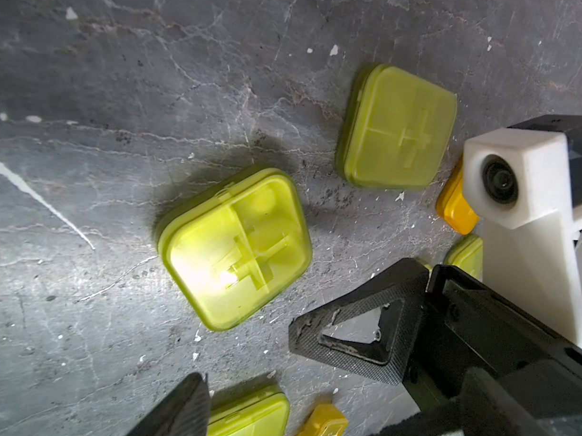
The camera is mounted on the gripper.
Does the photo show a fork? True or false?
False
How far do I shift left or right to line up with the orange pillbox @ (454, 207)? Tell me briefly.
11.6cm to the right.
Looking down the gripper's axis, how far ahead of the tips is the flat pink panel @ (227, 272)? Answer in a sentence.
I don't see a flat pink panel.
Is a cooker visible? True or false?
False
